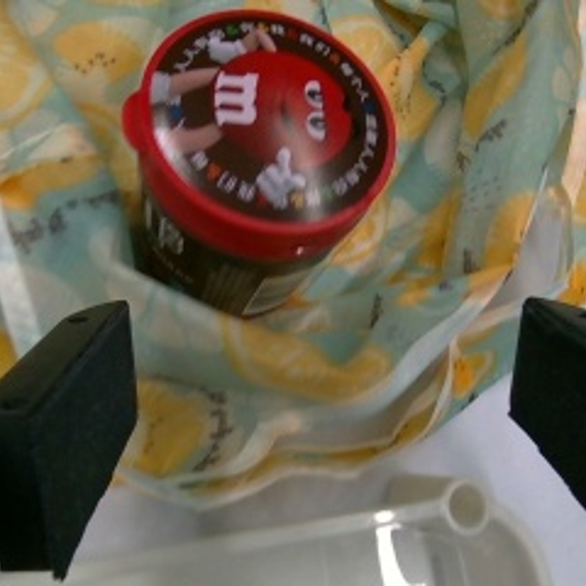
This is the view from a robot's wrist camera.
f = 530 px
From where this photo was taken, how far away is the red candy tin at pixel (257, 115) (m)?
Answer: I'd estimate 0.127 m.
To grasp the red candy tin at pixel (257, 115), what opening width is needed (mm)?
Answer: About 77 mm, judging by the image.
